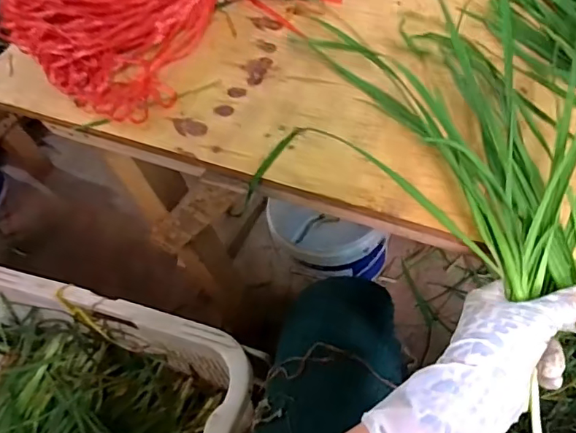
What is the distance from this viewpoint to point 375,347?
1.693ft

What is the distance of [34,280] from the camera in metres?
0.78

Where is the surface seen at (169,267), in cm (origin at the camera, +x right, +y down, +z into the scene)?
(-25.1, 11.6, 121.3)

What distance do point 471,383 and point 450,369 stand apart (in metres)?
0.01

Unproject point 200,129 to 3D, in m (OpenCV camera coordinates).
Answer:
(-0.078, -0.080, 0.531)

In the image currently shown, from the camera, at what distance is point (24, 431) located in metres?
0.78

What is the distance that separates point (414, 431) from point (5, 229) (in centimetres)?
129.9

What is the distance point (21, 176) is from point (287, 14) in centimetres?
111.7

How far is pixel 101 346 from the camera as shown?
0.84 metres

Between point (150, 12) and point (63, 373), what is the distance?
0.55m

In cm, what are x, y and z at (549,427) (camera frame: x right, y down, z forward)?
(44.7, 36.2, 82.1)

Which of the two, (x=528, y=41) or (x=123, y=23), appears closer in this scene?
(x=528, y=41)

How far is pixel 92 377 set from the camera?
0.83 metres

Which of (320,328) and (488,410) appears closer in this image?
(488,410)

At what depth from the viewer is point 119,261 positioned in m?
1.16

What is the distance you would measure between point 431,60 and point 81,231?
102.3cm

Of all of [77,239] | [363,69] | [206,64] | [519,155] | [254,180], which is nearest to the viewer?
[519,155]

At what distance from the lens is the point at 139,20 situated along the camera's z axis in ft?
1.96

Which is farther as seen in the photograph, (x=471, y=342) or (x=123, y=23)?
(x=123, y=23)

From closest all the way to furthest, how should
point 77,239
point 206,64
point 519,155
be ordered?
point 519,155
point 206,64
point 77,239

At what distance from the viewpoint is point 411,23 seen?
22.41 inches

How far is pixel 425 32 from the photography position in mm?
555

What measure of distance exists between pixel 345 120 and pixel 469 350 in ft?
0.87
